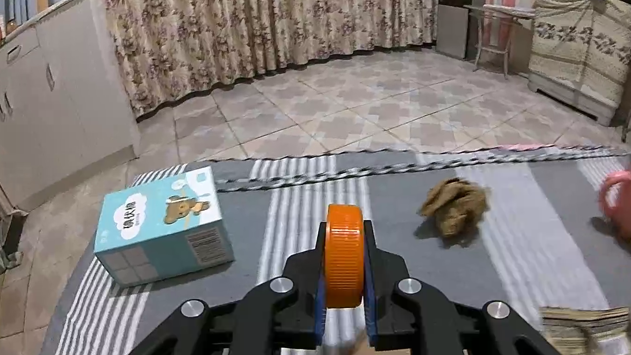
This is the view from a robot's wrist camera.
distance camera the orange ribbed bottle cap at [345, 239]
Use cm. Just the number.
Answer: 9.1
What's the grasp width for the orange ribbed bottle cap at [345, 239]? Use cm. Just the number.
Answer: 1.2
